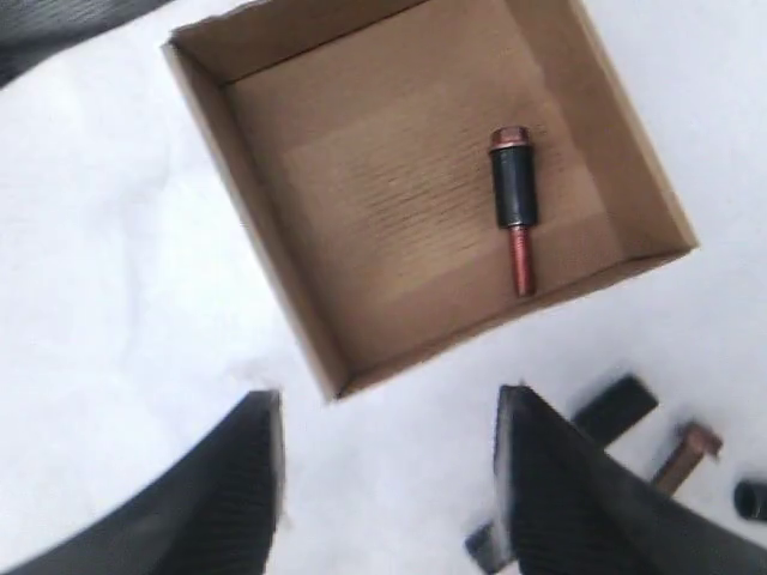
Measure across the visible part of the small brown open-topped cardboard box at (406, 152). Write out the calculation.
True span ≈ 15.3 cm
Opposite edges: (246, 225), (607, 61)
Span in pixels = √((607 - 246)² + (225 - 61)²) = 397 px
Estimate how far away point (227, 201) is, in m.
0.271
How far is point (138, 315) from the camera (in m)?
0.269
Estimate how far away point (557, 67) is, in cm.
25.9
